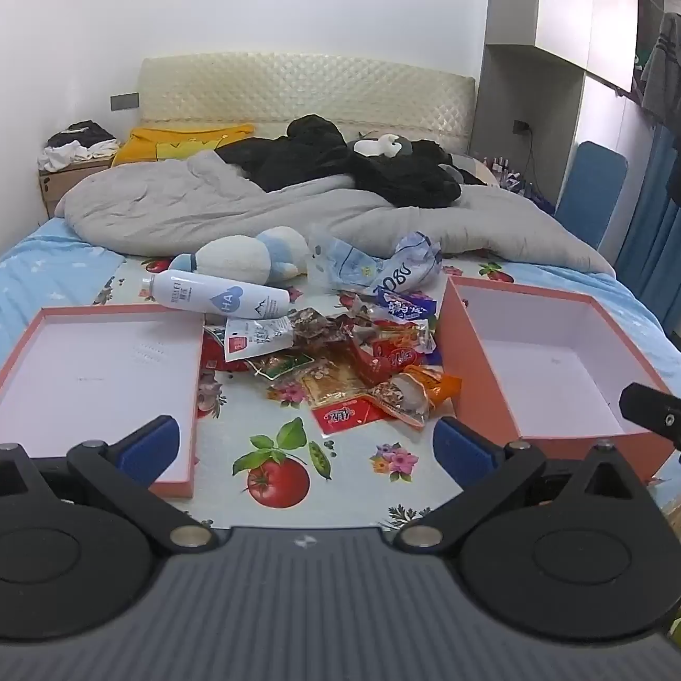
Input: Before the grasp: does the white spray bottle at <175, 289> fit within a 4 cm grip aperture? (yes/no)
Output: No.
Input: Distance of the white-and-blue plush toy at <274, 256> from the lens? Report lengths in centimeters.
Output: 68.8
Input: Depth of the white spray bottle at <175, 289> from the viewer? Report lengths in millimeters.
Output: 556
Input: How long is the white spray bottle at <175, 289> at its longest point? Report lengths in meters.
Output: 0.231
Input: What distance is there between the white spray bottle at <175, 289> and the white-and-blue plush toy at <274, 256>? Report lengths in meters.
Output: 0.202
